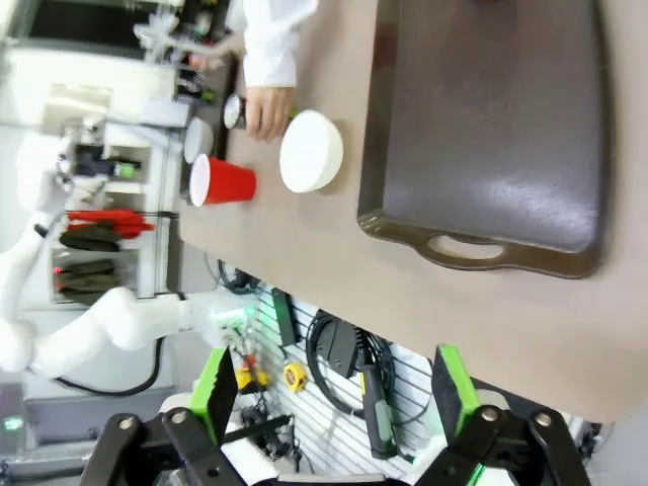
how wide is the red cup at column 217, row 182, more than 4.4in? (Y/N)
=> N
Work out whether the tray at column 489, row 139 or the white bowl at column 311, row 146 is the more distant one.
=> the white bowl
